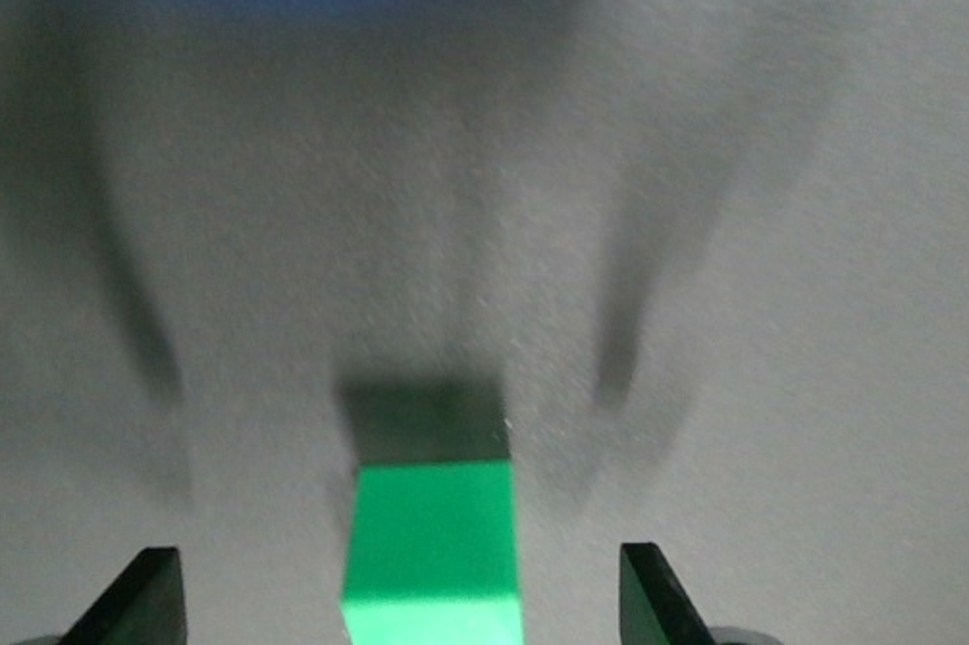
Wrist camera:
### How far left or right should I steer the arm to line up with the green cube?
right 0.007 metres

